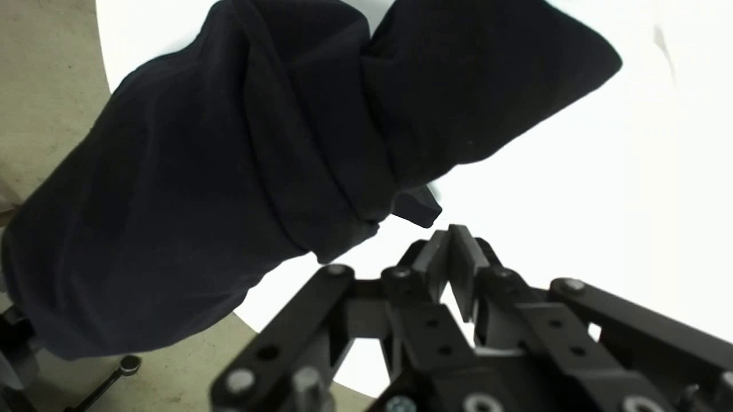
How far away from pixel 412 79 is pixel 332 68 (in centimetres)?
3.2

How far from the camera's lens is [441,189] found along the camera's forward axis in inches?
15.10

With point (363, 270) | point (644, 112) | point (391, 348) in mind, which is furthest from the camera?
point (363, 270)

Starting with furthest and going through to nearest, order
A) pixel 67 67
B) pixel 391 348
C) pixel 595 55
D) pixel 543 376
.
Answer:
pixel 67 67, pixel 595 55, pixel 391 348, pixel 543 376

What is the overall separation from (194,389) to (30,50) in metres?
1.258

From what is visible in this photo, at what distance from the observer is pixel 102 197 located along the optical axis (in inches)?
7.17

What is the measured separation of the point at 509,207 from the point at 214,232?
0.958 ft

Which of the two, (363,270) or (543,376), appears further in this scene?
(363,270)

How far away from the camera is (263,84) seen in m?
0.166

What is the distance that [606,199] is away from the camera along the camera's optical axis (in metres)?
0.387

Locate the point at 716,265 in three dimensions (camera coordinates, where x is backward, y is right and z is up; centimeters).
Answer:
(-41.7, 34.5, -5.8)

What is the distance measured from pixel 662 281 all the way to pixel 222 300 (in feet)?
1.416

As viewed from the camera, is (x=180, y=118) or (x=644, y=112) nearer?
(x=180, y=118)

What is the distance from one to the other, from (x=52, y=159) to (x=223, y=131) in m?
1.442

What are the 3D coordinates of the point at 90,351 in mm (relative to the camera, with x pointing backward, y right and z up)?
(-201, -133, -69)

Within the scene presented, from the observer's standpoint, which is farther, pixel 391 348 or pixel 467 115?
pixel 467 115

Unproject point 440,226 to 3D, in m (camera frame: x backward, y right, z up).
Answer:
(-0.399, 0.068, -0.018)

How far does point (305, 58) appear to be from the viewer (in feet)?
0.561

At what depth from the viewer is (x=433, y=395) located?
7.9cm

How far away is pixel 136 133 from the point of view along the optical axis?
18.3 cm

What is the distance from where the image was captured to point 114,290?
0.185 metres

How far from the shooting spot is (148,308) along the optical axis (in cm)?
19.0

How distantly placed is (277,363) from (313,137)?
0.098 metres
